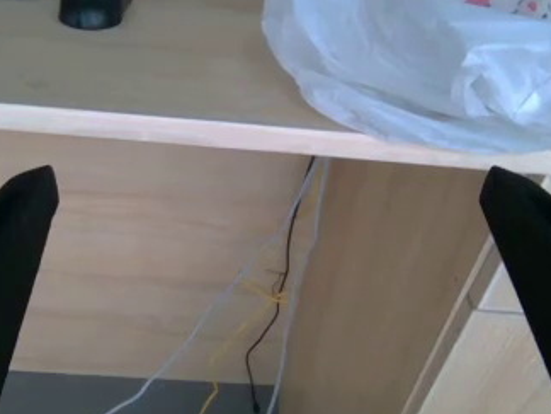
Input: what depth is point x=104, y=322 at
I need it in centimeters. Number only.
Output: 109.2
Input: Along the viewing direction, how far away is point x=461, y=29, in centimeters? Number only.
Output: 24.7
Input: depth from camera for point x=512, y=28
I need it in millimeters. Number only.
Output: 235
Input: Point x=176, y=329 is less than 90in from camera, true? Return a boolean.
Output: True
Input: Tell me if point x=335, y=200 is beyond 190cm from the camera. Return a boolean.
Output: False
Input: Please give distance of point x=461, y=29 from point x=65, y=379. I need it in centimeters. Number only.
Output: 113.7
